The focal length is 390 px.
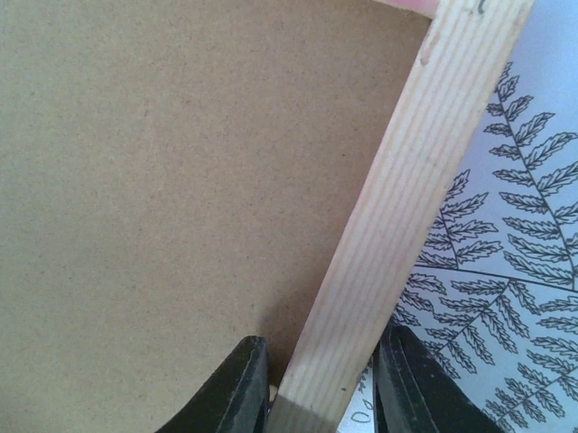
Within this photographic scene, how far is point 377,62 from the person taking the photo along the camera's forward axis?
0.09m

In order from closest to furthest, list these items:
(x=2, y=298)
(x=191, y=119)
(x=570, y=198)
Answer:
1. (x=570, y=198)
2. (x=191, y=119)
3. (x=2, y=298)

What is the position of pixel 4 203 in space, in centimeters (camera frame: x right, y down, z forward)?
(-9.4, -0.4, 13.1)

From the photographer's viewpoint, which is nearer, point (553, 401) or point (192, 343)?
point (553, 401)

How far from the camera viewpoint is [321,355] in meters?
0.09

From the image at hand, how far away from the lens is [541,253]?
0.275ft

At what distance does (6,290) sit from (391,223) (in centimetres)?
13.2

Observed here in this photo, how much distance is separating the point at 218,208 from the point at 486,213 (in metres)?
0.07

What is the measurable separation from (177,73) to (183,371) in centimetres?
8.4

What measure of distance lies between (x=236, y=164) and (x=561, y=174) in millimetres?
76

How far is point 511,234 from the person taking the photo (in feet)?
0.28

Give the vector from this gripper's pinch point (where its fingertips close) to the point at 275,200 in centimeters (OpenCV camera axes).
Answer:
(-1.0, -3.9, 0.5)

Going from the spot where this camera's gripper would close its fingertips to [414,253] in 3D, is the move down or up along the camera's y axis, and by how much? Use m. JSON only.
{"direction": "up", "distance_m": 0.027}

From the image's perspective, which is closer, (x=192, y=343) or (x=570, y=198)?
(x=570, y=198)

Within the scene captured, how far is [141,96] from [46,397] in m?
0.11

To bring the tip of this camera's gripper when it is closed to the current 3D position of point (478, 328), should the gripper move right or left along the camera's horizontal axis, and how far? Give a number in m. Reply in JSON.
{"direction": "right", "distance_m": 0.038}

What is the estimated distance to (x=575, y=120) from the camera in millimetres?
80

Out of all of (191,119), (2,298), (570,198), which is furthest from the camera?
(2,298)

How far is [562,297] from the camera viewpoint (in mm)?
83

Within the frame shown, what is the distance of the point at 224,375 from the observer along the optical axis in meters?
0.07

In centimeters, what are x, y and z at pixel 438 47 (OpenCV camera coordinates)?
(3.0, -3.4, 7.6)

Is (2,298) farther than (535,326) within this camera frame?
Yes

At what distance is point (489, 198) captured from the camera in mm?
86

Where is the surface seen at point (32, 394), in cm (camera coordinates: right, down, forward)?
(-8.9, 6.2, 13.7)

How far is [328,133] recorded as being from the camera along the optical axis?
0.310ft

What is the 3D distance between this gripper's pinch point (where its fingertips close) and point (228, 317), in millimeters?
28

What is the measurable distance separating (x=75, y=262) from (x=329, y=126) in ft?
0.29
